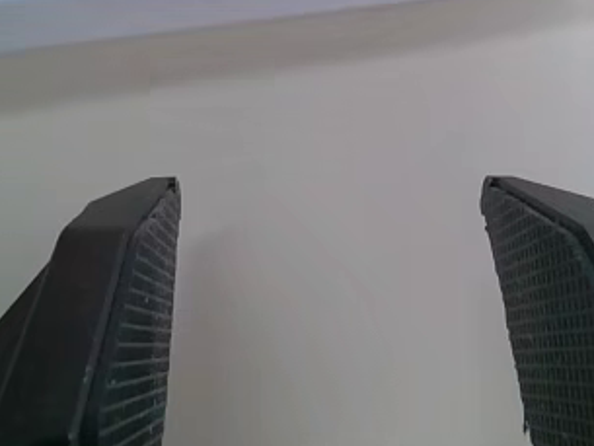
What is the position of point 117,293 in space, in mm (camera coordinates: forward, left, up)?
(70, 16, -6)

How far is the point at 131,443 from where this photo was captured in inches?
2.76

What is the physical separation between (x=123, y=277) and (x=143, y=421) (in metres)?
0.014

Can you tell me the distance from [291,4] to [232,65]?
0.052 ft

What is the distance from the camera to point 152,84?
125 mm

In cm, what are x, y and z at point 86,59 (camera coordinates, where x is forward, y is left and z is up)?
(12.3, 3.4, 2.7)

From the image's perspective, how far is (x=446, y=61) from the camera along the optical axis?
0.487ft

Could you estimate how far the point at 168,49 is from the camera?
129mm

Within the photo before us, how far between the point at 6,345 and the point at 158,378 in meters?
0.019

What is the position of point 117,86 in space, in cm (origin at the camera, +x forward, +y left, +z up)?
(12.3, 2.9, 2.2)

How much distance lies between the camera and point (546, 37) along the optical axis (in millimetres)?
159

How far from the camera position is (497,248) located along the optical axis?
9.9cm

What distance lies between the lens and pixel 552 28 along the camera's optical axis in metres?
0.160

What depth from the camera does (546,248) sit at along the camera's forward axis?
8.2 centimetres

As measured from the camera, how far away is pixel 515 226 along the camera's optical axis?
0.300 ft
